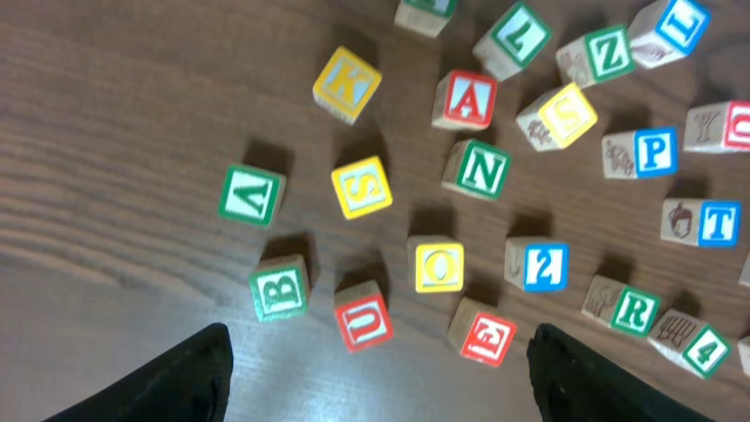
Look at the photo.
Question: When the green-framed cube @ (477, 169) and the yellow block @ (360, 181) are slid together sideways, which edge of the green-framed cube @ (477, 169) makes contact, left or right? Format: JSON
Answer: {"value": "left"}

Question: To close up the packing gap between the gripper and the green-framed cube @ (477, 169), which direction should the green-framed cube @ (477, 169) be pushed, as seen from the camera, left or right? Format: JSON
Answer: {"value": "left"}

Question: Suppose the picture is rotated 360 degrees. Which side of the gripper would the green-edged cube @ (253, 185) then be on, right or left? Format: JSON
Answer: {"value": "left"}

